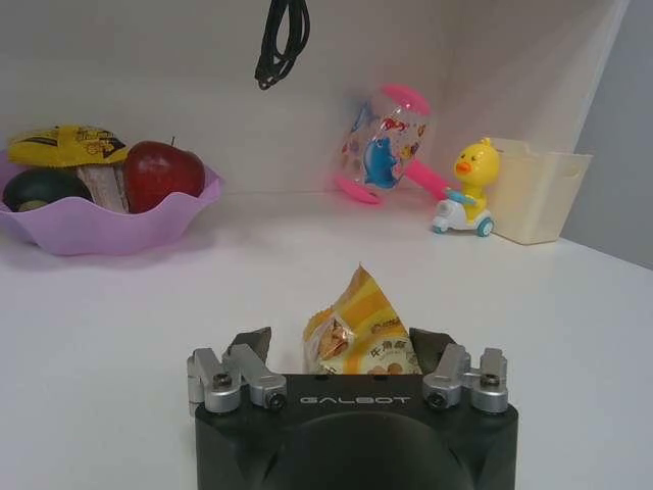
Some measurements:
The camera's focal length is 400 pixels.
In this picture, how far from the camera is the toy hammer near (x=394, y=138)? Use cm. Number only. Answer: 54.9
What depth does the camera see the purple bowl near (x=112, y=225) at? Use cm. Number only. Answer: 30.0
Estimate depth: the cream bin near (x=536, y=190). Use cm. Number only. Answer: 47.9
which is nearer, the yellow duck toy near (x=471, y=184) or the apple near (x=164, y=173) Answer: apple
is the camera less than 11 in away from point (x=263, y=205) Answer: No.
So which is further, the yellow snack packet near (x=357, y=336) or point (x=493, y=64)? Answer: point (x=493, y=64)
